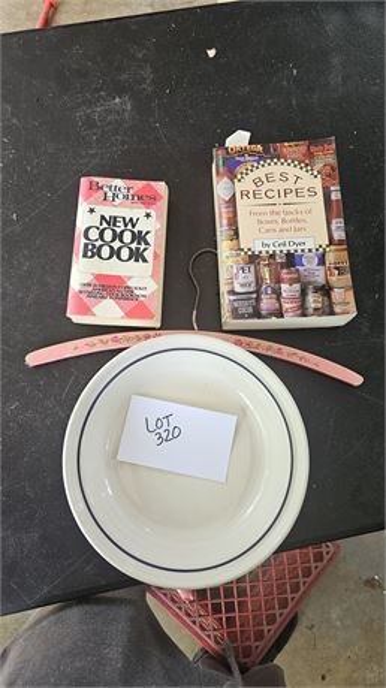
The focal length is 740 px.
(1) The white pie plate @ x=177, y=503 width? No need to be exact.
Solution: 283 mm
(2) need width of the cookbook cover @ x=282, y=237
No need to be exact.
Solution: 156 mm
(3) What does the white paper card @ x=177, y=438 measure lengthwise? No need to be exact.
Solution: 126 mm
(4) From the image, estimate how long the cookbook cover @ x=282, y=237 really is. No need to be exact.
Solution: 224 mm
